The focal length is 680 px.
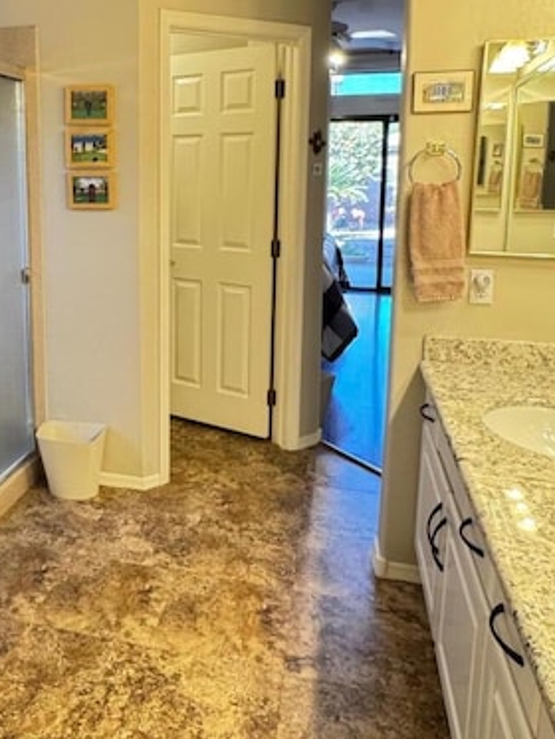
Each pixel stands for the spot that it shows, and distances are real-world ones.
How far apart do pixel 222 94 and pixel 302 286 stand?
3.50 feet

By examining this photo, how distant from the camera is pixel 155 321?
2887mm

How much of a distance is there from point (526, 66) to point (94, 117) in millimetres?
1573

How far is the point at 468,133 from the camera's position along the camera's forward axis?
2.16 meters

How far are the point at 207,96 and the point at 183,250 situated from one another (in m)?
0.83

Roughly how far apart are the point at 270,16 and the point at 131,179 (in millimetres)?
1016

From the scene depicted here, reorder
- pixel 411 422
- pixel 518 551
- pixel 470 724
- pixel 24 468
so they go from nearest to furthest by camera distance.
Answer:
pixel 518 551, pixel 470 724, pixel 411 422, pixel 24 468

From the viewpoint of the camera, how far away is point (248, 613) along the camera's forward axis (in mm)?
2390

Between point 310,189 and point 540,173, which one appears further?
point 310,189

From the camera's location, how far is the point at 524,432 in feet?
6.64

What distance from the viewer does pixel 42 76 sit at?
257cm

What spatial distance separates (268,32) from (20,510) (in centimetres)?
238

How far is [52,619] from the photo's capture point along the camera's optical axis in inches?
88.3

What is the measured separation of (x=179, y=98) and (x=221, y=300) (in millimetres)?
1110

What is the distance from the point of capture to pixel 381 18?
5.39 meters

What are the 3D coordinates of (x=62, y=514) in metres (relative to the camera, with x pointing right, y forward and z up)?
(-0.94, 2.87, -0.60)

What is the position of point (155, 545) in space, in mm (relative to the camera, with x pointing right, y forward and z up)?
(-503, 2711, -661)

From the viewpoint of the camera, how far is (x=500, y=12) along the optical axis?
6.70 ft

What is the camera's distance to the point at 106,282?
111 inches

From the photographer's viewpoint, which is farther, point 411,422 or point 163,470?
point 163,470

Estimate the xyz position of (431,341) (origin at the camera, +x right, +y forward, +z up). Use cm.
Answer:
(46, 232, 12)

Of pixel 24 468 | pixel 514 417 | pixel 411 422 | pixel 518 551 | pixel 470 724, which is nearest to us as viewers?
pixel 518 551

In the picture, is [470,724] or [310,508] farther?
[310,508]
